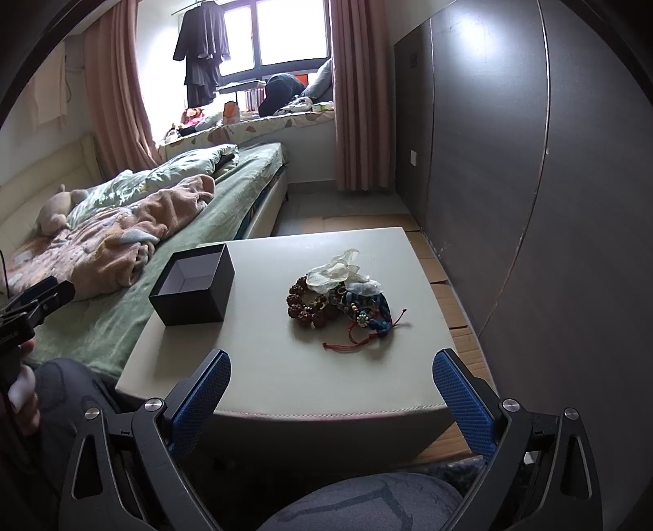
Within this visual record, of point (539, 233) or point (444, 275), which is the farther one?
point (444, 275)

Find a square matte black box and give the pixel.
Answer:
[191,286]

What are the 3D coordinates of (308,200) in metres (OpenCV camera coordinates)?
(-0.161, -0.592, 1.782)

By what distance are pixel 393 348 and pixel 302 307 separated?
125mm

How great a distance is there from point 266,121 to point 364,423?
192.3cm

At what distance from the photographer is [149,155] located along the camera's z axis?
151.8 cm

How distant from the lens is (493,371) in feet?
2.117

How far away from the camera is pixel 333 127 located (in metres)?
1.582

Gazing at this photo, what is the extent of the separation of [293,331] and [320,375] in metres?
0.074

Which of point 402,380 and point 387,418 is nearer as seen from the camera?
point 387,418

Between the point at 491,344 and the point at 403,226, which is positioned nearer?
the point at 491,344

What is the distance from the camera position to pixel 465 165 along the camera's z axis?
75.6 cm

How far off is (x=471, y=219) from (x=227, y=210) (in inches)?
32.29

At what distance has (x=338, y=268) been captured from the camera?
13.08 inches

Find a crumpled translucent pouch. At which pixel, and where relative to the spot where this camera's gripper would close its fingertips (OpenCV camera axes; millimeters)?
(338,271), offset (10, -50, 203)

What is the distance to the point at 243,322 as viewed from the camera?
32.6cm

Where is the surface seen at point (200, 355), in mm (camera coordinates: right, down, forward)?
(-165, 95, 280)

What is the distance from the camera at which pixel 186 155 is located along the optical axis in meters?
0.982

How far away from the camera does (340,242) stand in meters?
0.462
